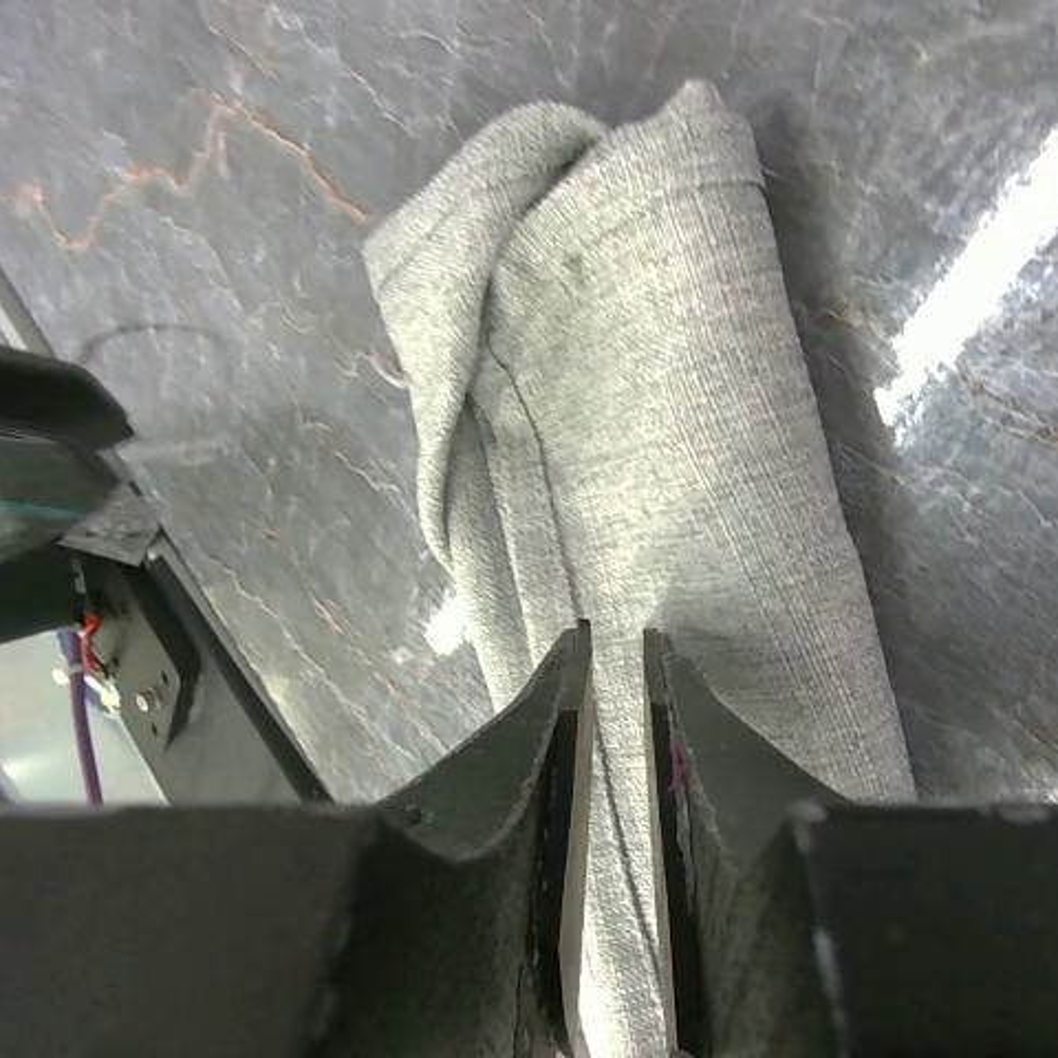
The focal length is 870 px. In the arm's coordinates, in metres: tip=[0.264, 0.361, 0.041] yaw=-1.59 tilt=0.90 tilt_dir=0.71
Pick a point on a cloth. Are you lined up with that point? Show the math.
Cloth: pixel (624, 474)
Where the gripper would land, going straight down: (713, 608)
Offset right in the image: about -0.005 m
Offset up in the image: about 0.029 m
Image right, in the arm's axes = (cos(yaw), sin(yaw)) = (cos(-1.59), sin(-1.59)) = (-0.019, -1.000)
Image up, in the arm's axes = (-sin(yaw), cos(yaw)) = (1.000, -0.019)
Move = offset right * image right + offset up * image up = -0.005 * (-0.019, -1.000) + 0.029 * (1.000, -0.019) = (0.029, 0.004) m
Target = tip + move = (0.264, 0.361) + (0.029, 0.004) = (0.293, 0.365) m
Distance to move = sqrt(0.029^2 + 0.004^2) = 0.029 m
Lined up (within 0.02 m)? 0.029 >= 0.02, so no
